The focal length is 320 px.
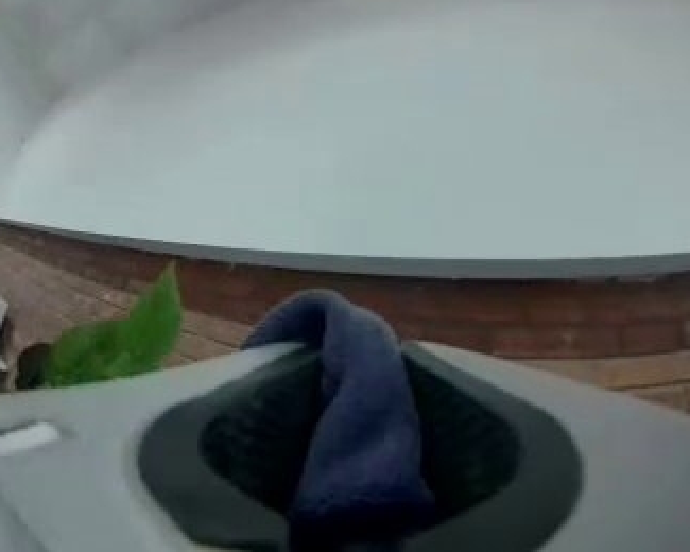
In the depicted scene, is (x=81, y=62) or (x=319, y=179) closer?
(x=319, y=179)

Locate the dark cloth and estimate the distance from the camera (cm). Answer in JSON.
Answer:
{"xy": [349, 429], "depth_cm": 9.5}

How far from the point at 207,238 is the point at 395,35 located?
812 mm

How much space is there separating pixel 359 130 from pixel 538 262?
0.482 m

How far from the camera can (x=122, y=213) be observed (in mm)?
973

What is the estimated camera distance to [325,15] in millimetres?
990

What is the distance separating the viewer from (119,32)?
1.791 m

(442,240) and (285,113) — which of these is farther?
(285,113)

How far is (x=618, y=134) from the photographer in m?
0.438

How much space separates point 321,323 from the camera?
0.111 meters

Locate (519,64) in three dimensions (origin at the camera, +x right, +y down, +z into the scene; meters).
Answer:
(0.417, -0.480, 0.578)

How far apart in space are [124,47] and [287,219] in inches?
106.78

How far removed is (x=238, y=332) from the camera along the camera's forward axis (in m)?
0.787

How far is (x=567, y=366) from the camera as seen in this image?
500mm

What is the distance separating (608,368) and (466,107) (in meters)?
0.588

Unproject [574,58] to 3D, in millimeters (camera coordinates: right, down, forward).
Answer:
(543, -477, 520)

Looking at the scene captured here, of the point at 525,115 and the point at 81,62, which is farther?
the point at 81,62

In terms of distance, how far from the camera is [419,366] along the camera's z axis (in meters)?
0.095
